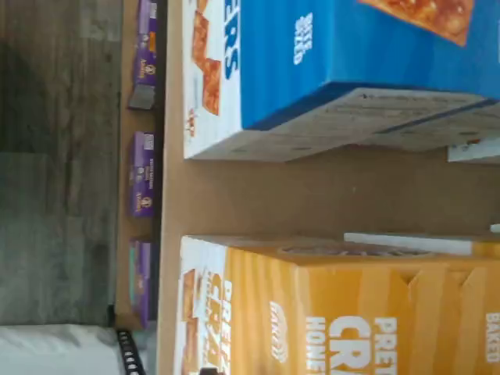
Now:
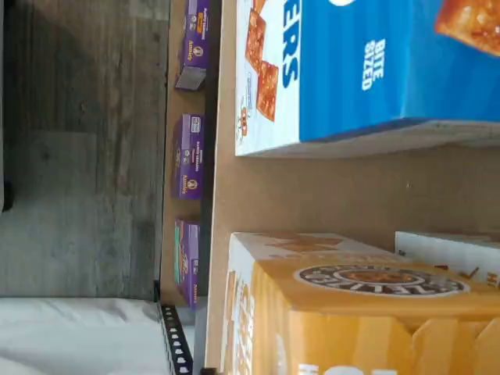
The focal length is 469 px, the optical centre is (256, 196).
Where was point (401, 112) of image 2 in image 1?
[328, 74]
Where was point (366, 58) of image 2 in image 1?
[297, 35]
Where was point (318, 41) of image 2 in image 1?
[255, 28]
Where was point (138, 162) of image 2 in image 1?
[91, 183]
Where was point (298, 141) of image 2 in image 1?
[240, 130]
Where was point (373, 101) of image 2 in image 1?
[304, 72]
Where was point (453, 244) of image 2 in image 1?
[397, 237]
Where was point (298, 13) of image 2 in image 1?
[237, 5]
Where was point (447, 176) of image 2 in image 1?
[391, 178]
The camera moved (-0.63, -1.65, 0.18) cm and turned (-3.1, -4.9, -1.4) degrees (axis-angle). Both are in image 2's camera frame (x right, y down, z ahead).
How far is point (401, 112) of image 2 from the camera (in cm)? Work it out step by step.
Same point in image 1: (328, 74)
Lens distortion: small
With the camera's turn undone = (328, 74) rotated by (3.1, 4.9, 1.4) degrees = (375, 46)
Parallax in y = 46 - 112 = -66 px
Pixels from centre = 46 - 196 = -150 px
Depth = (focal length * move down - pixels from centre * move ahead) / parallax = (469 * (-1.65) - (-150) * 0.18) / (-66) = (-773.85 - (-27)) / (-66) = -746.85 / (-66) = 11.3 cm
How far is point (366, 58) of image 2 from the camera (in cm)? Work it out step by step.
Same point in image 1: (297, 35)
Lens distortion: small
With the camera's turn undone = (297, 35) rotated by (3.1, 4.9, 1.4) degrees = (343, 6)
Parallax in y = 6 - 58 = -52 px
Pixels from centre = 6 - 196 = -190 px
Depth = (focal length * move down - pixels from centre * move ahead) / parallax = (469 * (-1.65) - (-190) * 0.18) / (-52) = (-773.85 - (-34.2)) / (-52) = -739.65 / (-52) = 14.2 cm
